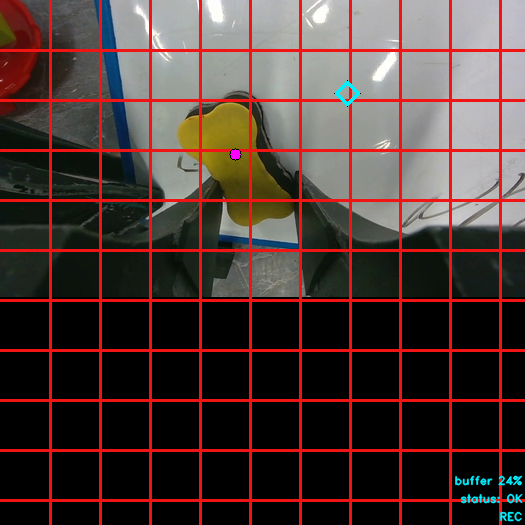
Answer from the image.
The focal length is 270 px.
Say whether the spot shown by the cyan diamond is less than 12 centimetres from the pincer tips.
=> Yep.
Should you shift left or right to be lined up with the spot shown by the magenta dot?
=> Left.
